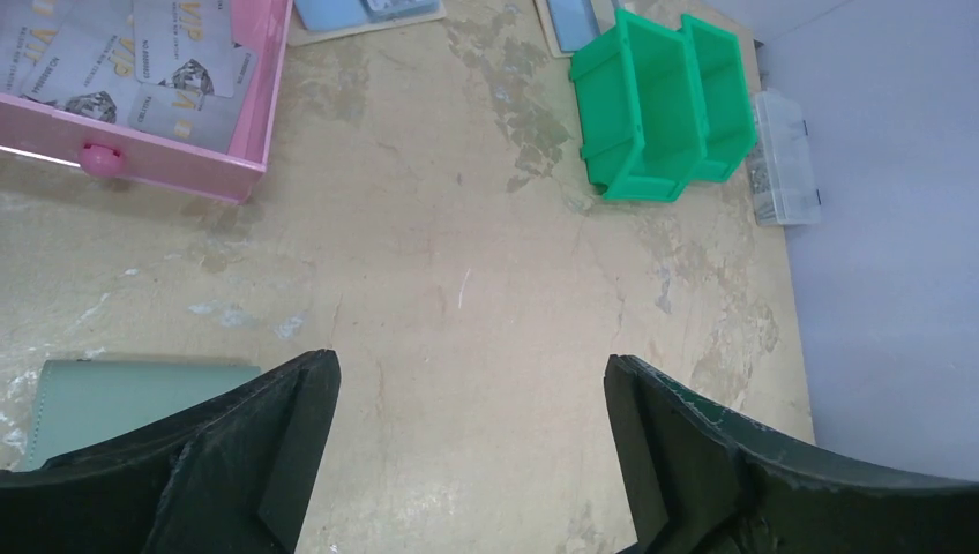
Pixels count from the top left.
If the robot picked up the grey card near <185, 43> and set it down at the green bin near <627, 87>, would the object move farther from the camera or closer to the camera?
=> farther
From the camera's perspective, does the hand sit right or left of the grey card?
=> right
Seen in this image, does the gripper lie left or right of the green bin near <627, 87>?
=> left
